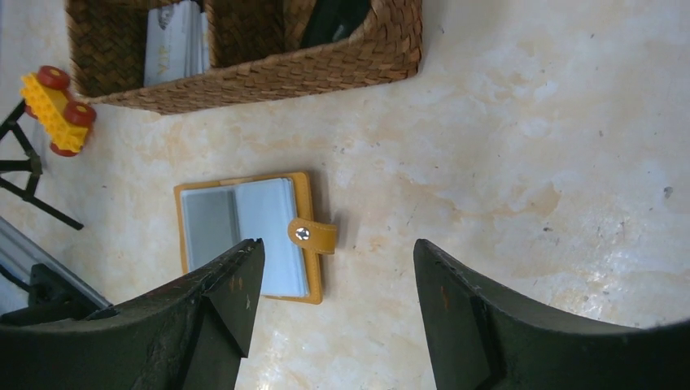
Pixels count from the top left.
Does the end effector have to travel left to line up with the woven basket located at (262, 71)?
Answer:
yes
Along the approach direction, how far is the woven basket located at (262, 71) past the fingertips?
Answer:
10.9 centimeters in the pointing direction.
